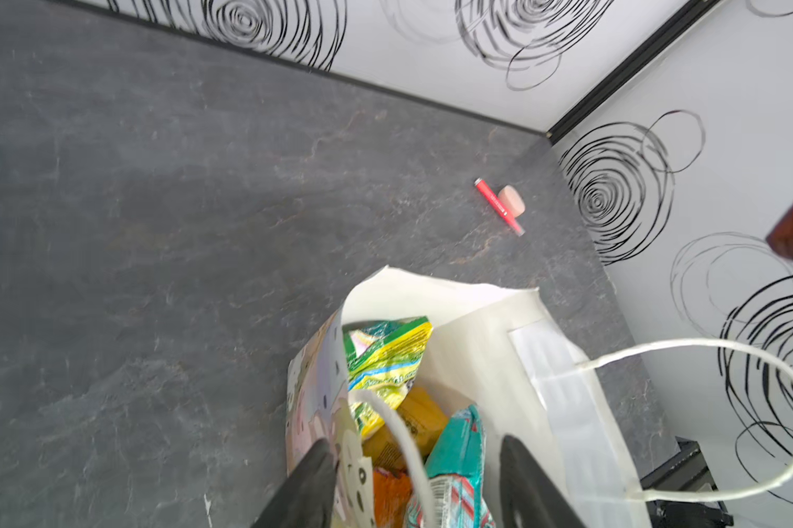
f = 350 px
Operator: How far forward until the jaws are level with the green packet at [386, 345] (mm)?
Robot: 168 mm
Operator: Lateral offset, tool tip to the green packet at [386, 345] (mm)?
Robot: 28 mm to the left
